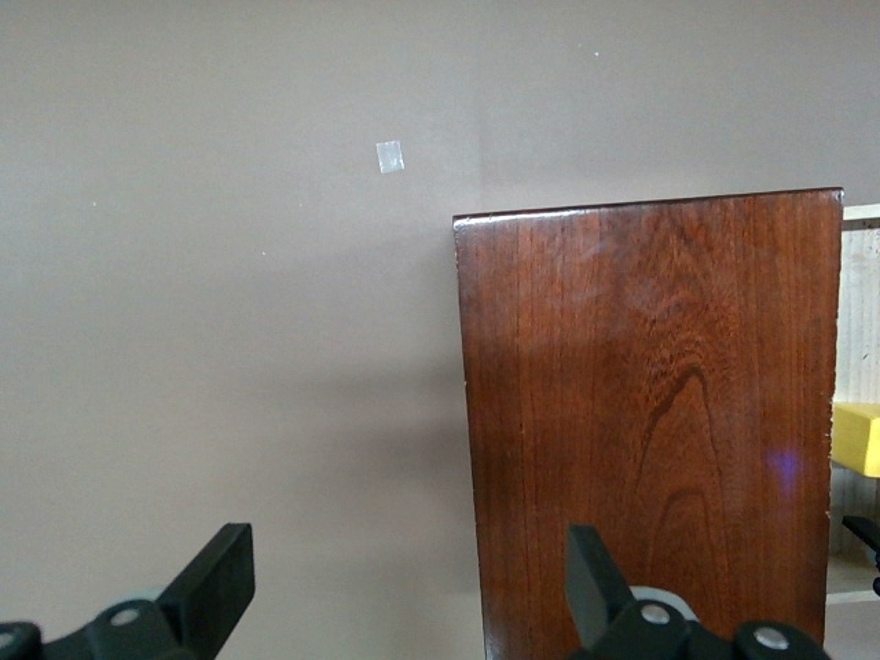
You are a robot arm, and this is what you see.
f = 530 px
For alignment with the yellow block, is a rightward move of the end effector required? yes
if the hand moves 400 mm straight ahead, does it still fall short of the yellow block no
